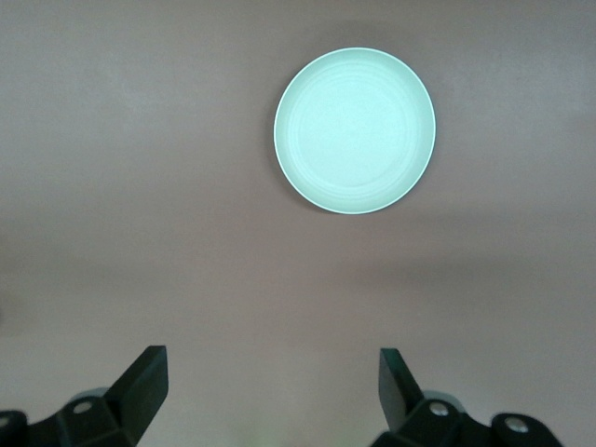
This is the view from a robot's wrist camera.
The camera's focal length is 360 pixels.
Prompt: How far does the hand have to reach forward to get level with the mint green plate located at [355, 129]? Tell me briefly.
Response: 36.6 cm from the fingertips.

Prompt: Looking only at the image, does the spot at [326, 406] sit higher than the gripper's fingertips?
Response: No.

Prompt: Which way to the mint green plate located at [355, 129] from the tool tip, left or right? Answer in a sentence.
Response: It's right for the mint green plate located at [355, 129].

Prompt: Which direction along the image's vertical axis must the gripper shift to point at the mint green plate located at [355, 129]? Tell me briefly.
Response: Up, as the camera sees it.

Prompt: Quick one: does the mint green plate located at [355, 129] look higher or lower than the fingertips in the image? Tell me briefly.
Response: In the image, the mint green plate located at [355, 129] appears higher than the fingertips.

